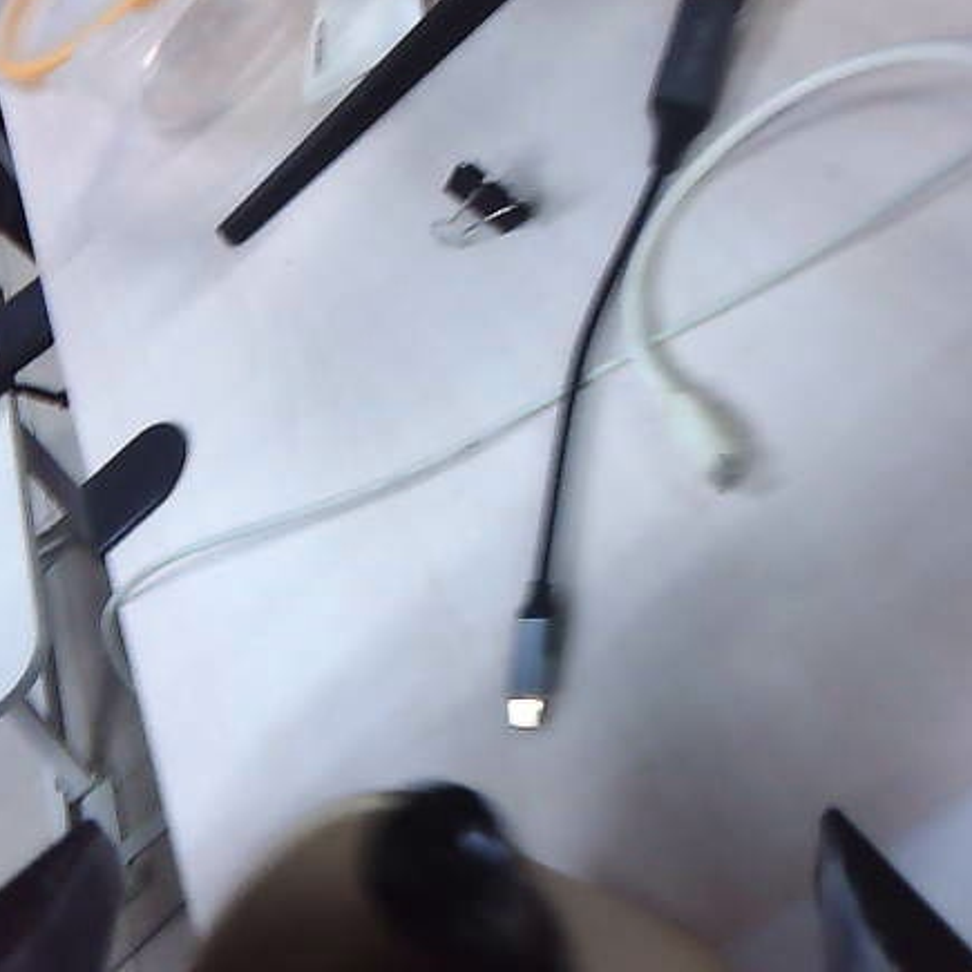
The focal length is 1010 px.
the blurred cup seen at <309, 917> offset left or right of the jaws: left: 3 centimeters
the blurred cup seen at <309, 917> forward offset from fingertips along the approach axis: 3 centimeters
fingers-to-blurred cup seen at <309, 917> vertical offset, gripper frame: down: 7 centimeters
